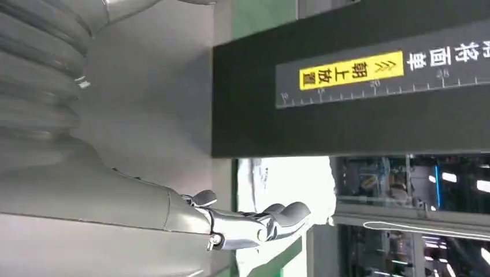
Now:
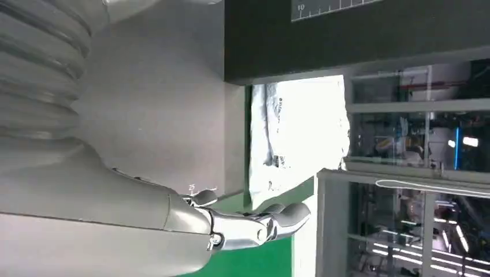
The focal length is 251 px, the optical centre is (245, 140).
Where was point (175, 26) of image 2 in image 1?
[162, 112]
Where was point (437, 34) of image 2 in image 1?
[413, 134]
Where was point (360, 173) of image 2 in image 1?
[348, 215]
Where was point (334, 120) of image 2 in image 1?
[320, 180]
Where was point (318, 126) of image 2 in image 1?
[304, 189]
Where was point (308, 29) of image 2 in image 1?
[293, 115]
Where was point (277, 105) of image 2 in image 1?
[263, 174]
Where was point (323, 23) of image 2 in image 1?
[307, 112]
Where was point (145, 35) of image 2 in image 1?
[132, 126]
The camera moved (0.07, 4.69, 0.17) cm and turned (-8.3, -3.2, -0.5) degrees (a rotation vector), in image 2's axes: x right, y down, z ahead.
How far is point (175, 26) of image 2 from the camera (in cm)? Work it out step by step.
In image 1: (162, 112)
Lens distortion: small
With the camera's turn undone = (162, 112) rotated by (8.3, 3.2, 0.5) degrees = (176, 74)
Shift in y = 74 - 26 = 48 px
Pixels from centre = 74 - 140 = -66 px
Depth = (focal length * move down - pixels from centre * move ahead) / shift = (251 * 4.69 - (-66) * 0.17) / 48 = (1177.19 - (-11.22)) / 48 = 1188.41 / 48 = 24.8 cm
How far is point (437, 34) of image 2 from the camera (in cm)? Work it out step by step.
In image 1: (413, 134)
Lens distortion: small
With the camera's turn undone = (413, 134) rotated by (8.3, 3.2, 0.5) degrees = (437, 98)
Shift in y = 98 - 34 = 64 px
Pixels from centre = 98 - 140 = -42 px
Depth = (focal length * move down - pixels from centre * move ahead) / shift = (251 * 4.69 - (-42) * 0.17) / 64 = (1177.19 - (-7.14)) / 64 = 1184.33 / 64 = 18.5 cm
